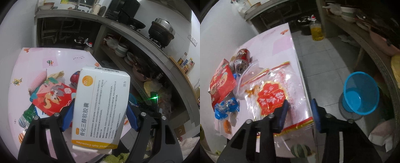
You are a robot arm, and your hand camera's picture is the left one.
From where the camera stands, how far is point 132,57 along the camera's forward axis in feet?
2.57

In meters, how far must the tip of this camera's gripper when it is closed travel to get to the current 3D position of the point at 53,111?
0.12

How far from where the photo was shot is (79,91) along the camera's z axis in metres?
0.09

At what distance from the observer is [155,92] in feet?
0.83

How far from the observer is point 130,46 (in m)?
1.18

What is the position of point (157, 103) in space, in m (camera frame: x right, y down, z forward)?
(0.232, 0.094, 0.239)

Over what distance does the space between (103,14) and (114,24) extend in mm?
803

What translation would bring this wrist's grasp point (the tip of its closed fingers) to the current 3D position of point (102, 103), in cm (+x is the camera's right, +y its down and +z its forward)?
(0.2, -0.8, -4.4)

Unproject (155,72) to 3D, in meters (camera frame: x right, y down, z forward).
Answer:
(0.762, -0.111, 0.866)

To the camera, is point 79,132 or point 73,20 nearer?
point 79,132

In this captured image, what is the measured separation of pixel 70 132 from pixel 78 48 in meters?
1.25

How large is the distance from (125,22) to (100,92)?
1085mm

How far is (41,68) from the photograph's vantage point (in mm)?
320

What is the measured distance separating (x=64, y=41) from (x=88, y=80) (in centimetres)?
159.0

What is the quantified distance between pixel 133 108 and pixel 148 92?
744mm

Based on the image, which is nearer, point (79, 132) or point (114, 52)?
point (79, 132)

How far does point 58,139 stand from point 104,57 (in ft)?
4.75

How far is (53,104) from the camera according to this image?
168mm

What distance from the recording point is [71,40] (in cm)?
133.5

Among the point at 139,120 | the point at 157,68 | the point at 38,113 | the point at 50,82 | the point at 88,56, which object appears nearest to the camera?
the point at 139,120

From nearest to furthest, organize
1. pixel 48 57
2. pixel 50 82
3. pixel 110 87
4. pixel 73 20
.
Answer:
pixel 110 87 → pixel 50 82 → pixel 48 57 → pixel 73 20

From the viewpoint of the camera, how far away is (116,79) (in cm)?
9.4

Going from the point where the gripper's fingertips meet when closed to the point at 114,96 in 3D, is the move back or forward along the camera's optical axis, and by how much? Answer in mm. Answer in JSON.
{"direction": "back", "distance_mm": 42}

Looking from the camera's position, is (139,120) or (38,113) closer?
(139,120)

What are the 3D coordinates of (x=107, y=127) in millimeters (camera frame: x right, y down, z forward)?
(8, 57, 80)

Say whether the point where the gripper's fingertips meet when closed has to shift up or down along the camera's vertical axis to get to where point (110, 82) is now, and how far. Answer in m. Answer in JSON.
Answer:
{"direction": "up", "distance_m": 0.032}

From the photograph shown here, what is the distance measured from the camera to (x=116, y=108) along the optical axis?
0.09 meters
